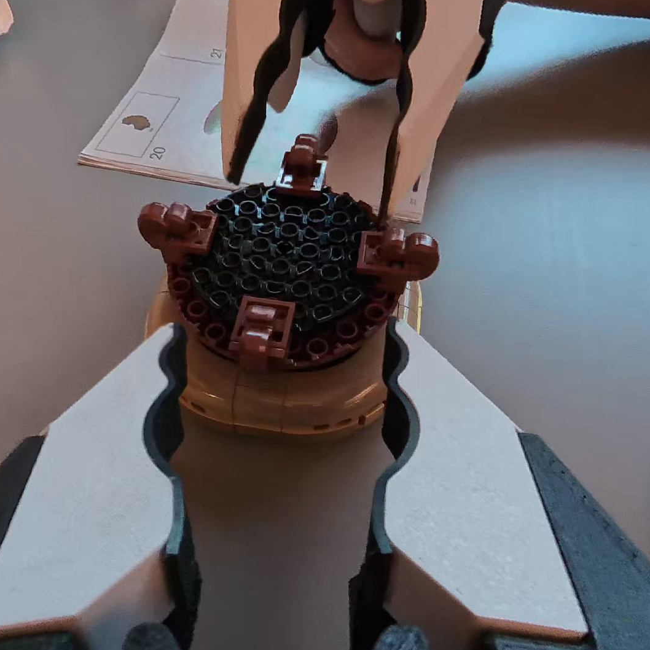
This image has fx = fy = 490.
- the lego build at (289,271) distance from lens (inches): 6.2
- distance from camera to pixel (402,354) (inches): 4.6
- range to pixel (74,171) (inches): 9.9
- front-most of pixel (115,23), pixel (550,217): pixel (550,217)
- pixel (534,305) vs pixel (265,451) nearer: pixel (265,451)
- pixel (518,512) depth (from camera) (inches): 3.0
